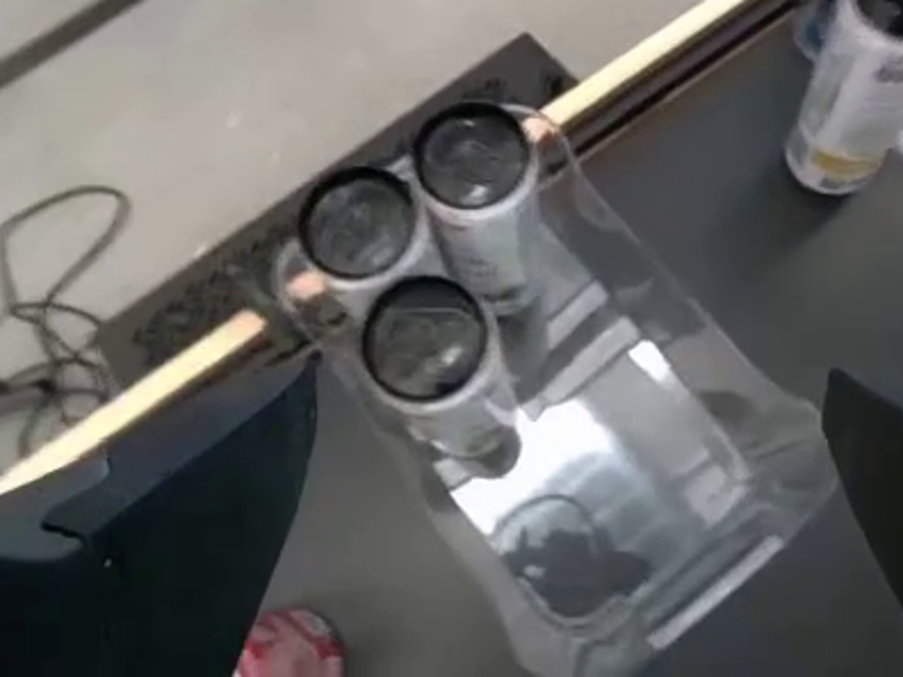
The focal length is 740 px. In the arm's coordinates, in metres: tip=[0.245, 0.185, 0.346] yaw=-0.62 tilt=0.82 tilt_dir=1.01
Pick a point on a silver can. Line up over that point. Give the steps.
Silver can: pixel (863, 74)
Where the gripper would land: (567, 584)
Offset right in the picture ≈ 0.151 m
Offset up in the picture ≈ 0.216 m
Picture right, in the arm's axes = (cos(yaw), sin(yaw)) = (cos(-0.62), sin(-0.62)) = (0.814, -0.581)
Picture up, in the arm's axes = (-sin(yaw), cos(yaw)) = (0.581, 0.814)
Move = offset right × picture right + offset up × picture up = 0.151 × (0.814, -0.581) + 0.216 × (0.581, 0.814) = (0.248, 0.088) m
Target = tip + move = (0.245, 0.185) + (0.248, 0.088) = (0.493, 0.273) m
Distance to move = √(0.248² + 0.088²) = 0.263 m
Lined up already (within 0.02 m)? 0.263 ≥ 0.02, so no
